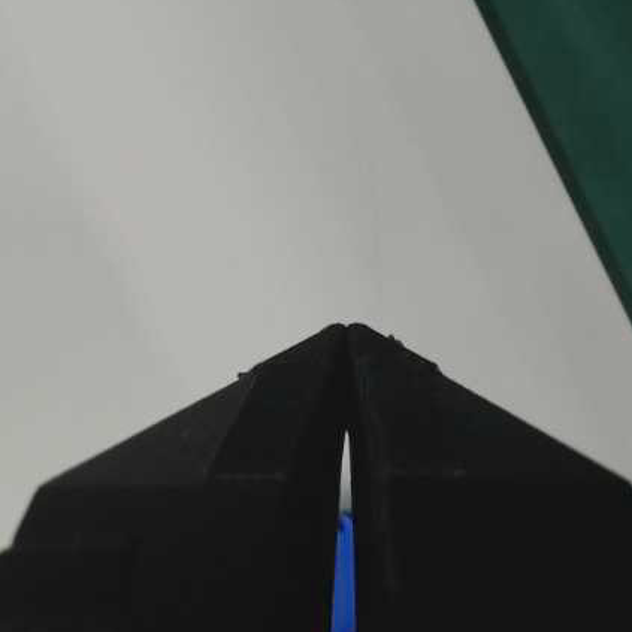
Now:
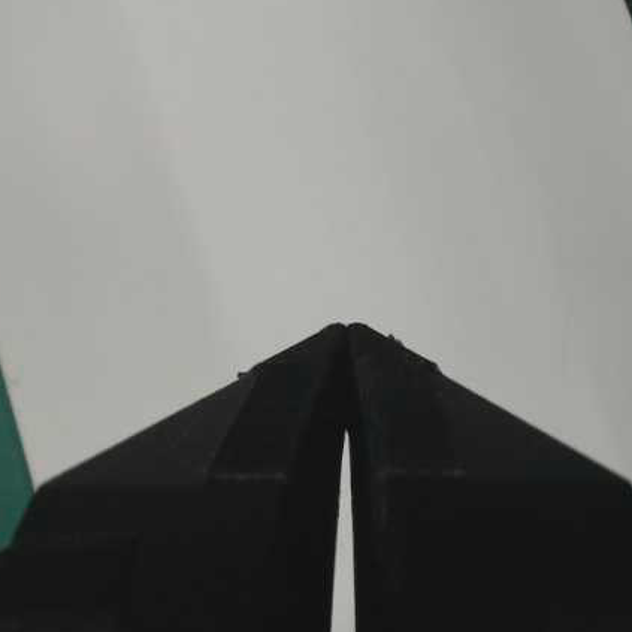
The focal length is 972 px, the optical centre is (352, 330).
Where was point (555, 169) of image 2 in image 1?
[344, 69]
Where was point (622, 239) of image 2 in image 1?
[424, 134]
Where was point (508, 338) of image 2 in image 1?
[320, 256]
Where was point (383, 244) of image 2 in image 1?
[172, 176]
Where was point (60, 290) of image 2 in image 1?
out of view
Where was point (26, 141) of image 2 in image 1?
out of view
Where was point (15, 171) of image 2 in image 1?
out of view
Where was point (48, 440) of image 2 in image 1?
out of view
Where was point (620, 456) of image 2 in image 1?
[451, 359]
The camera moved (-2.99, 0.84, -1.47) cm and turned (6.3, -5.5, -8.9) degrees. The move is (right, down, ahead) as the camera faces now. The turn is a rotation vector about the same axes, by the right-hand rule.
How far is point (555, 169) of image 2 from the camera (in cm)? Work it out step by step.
In image 1: (344, 69)
Lens distortion: small
With the camera's turn undone = (344, 69) rotated by (-6.3, 5.5, 8.9) degrees = (468, 188)
Shift in x = 468 - 555 = -87 px
Pixels from centre = 468 - 352 = 116 px
Depth = (focal length · move right - pixels from centre · move ahead) / shift = (972 · (-2.99) - 116 · (-1.47)) / (-87) = (-2906.28 - (-170.52)) / (-87) = -2735.76 / (-87) = 31.4 cm
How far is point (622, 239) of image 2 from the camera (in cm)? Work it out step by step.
In image 1: (424, 134)
Lens distortion: small
With the camera's turn undone = (424, 134) rotated by (-6.3, 5.5, 8.9) degrees = (538, 262)
Shift in x = 538 - 622 = -84 px
Pixels from centre = 538 - 352 = 186 px
Depth = (focal length · move right - pixels from centre · move ahead) / shift = (972 · (-2.99) - 186 · (-1.47)) / (-84) = (-2906.28 - (-273.42)) / (-84) = -2632.86 / (-84) = 31.3 cm
